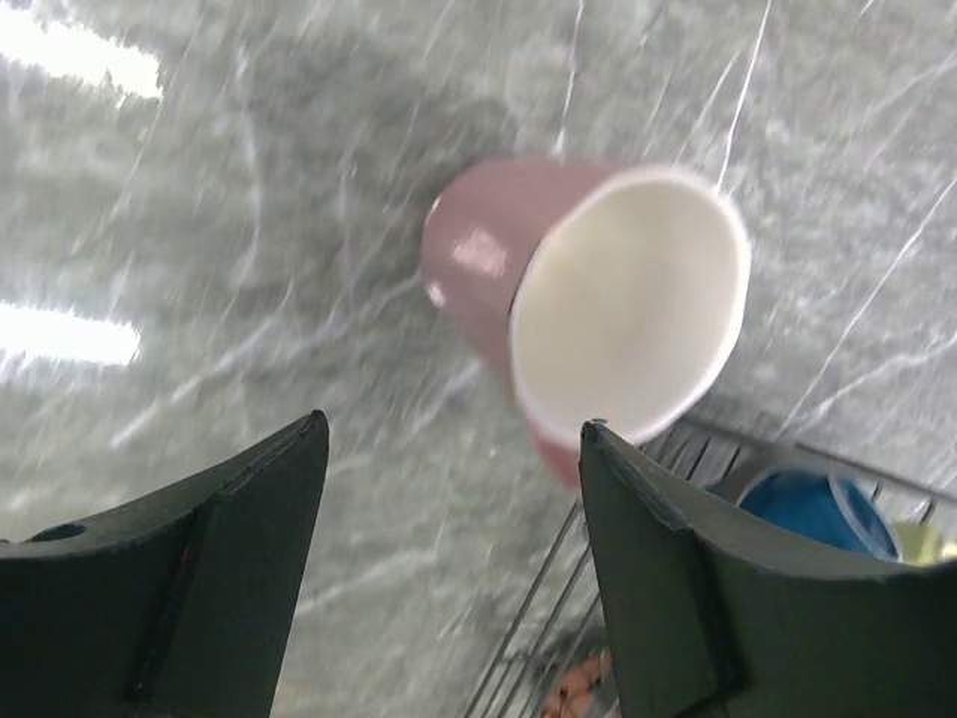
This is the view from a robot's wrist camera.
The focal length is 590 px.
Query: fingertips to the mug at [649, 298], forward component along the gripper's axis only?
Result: Approx. 5.6 centimetres.
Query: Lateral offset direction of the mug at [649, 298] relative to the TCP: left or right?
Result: Right, no doubt.
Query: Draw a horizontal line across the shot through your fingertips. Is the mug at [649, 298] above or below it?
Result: The mug at [649, 298] appears above the fingertips in the shot.
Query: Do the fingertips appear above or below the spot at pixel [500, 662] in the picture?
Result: The fingertips appear above the spot at pixel [500, 662] in the picture.
